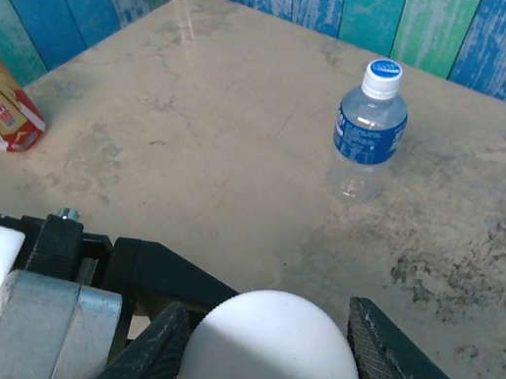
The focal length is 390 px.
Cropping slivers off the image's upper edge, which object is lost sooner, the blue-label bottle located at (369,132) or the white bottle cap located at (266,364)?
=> The blue-label bottle.
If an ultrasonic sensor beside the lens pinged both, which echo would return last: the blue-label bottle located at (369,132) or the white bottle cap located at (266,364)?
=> The blue-label bottle.
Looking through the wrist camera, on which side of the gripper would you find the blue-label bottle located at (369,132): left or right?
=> Right.
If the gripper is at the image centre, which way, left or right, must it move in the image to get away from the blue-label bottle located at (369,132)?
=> Left.
